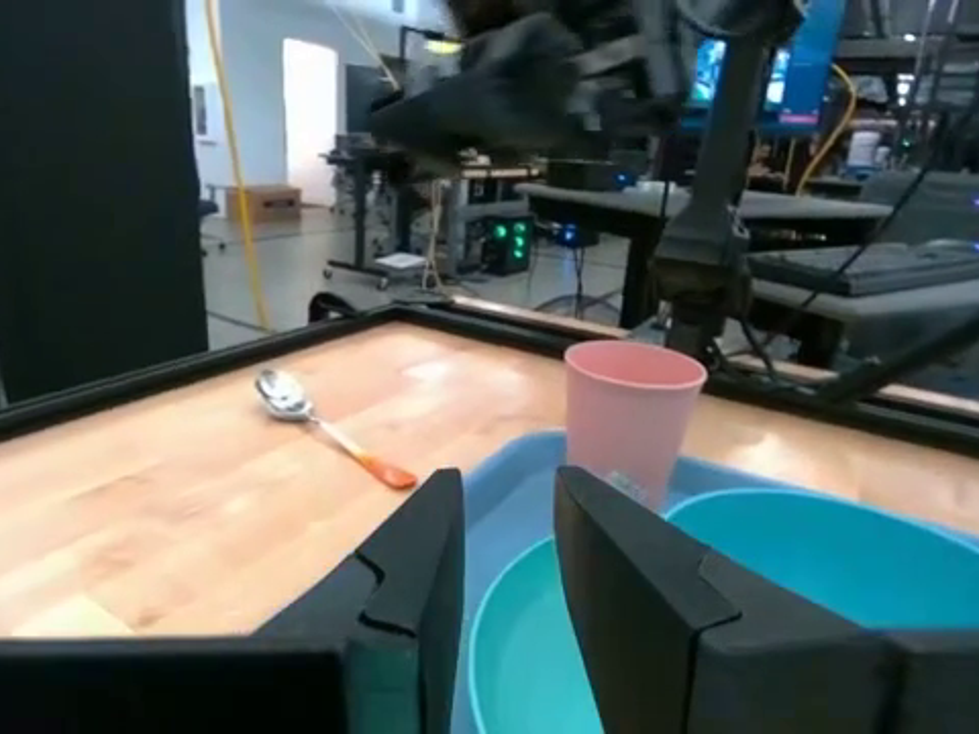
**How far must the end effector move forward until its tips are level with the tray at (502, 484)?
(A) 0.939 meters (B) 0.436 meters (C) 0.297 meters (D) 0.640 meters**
C

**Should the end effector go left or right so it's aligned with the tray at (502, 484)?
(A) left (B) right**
B

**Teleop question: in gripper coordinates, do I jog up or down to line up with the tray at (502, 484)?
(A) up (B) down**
B

